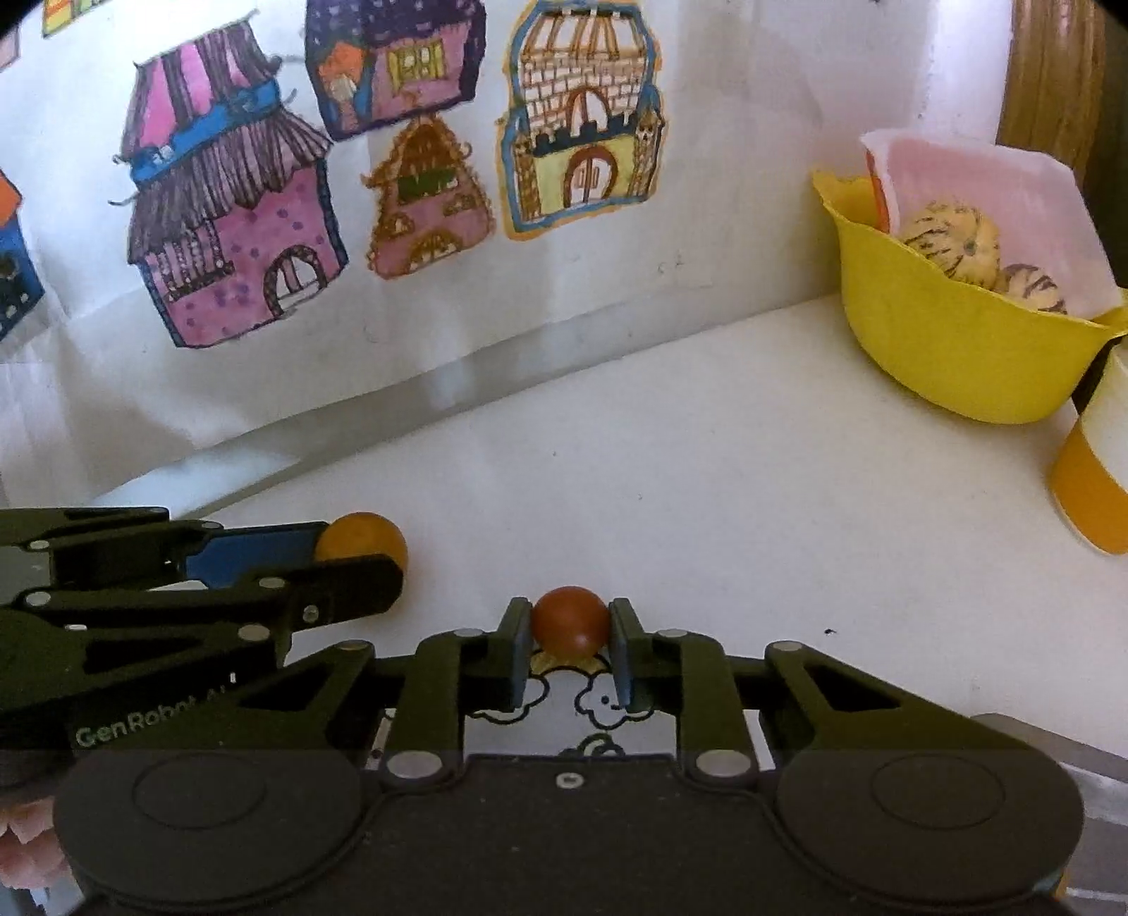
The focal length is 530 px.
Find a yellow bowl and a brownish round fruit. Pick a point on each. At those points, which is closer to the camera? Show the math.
Yellow bowl: pixel (985, 357), depth ≈ 19.3 cm
Brownish round fruit: pixel (569, 618), depth ≈ 13.1 cm
Depths: 13.1 < 19.3
Closer to the camera: brownish round fruit
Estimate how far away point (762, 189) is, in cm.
25.3
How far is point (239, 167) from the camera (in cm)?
12.2
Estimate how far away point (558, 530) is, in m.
0.20
